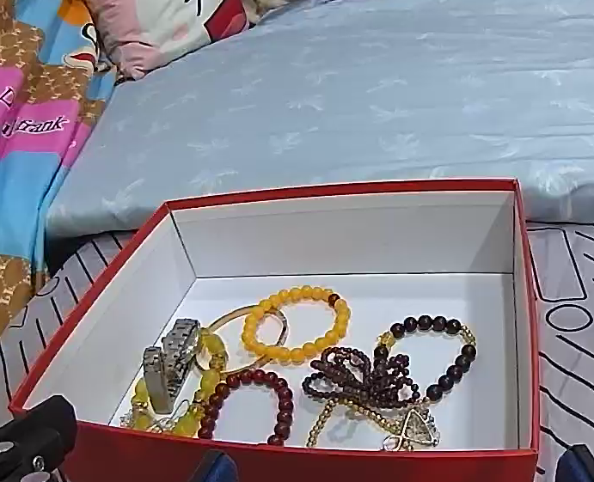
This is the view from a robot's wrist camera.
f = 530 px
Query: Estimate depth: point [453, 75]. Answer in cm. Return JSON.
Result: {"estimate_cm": 55.8}
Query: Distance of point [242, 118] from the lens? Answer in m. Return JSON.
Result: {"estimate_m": 0.547}
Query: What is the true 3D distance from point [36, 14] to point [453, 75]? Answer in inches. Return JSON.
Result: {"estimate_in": 25.3}
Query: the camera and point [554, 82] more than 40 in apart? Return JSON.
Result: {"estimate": false}
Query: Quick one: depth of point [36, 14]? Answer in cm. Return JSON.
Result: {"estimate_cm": 72.6}
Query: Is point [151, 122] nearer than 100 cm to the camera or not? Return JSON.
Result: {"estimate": true}
